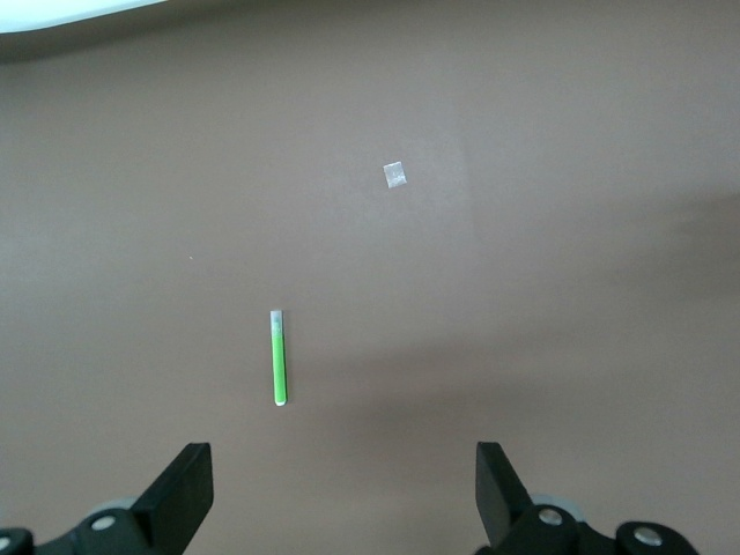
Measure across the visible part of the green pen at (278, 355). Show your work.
Real span ≈ 13.2 cm
Opposite edges: (276, 310), (281, 404)
Apparent span = √((281 − 276)² + (404 − 310)²) = 94 px
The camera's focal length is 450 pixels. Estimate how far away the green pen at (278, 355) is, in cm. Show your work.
Depth = focal length × real span ÷ apparent span = 450 × 13.2 ÷ 94 = 63.2 cm
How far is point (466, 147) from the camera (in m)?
0.573
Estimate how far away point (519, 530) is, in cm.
10.4
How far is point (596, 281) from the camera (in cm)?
57.0
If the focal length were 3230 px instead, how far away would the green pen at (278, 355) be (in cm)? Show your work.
Depth = focal length × real span ÷ apparent span = 3230 × 13.2 ÷ 94 = 453.6 cm
